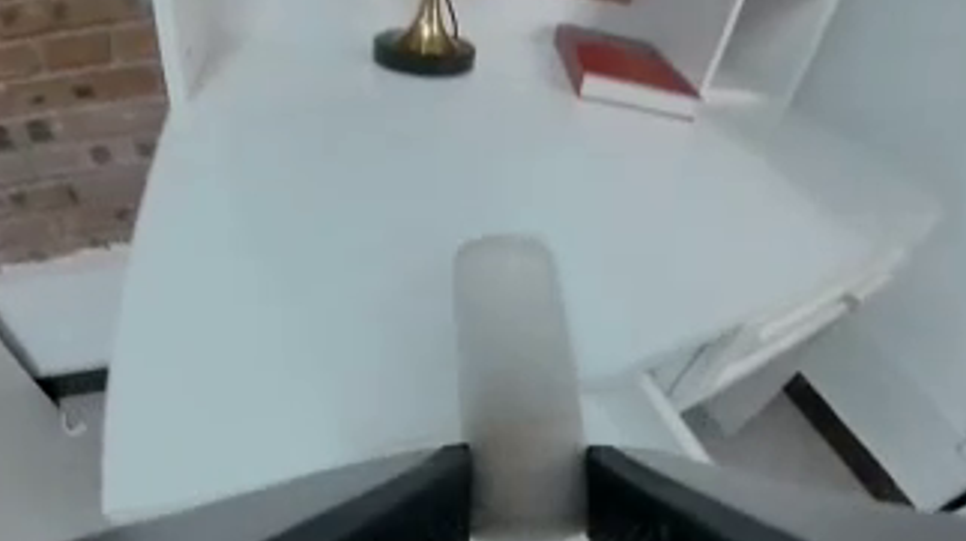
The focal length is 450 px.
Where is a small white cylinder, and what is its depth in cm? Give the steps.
Pixel: (512, 357)
Opposite edges: (502, 238), (536, 538)
Span in pixels = sqrt((536 - 502)^2 + (538 - 238)^2) = 302 px
True span: about 8.4 cm
Depth = focal length * true span / span in pixels = 450 * 8.4 / 302 = 12.5 cm
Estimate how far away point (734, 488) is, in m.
0.081
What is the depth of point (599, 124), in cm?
51.6
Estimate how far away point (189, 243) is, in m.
0.251
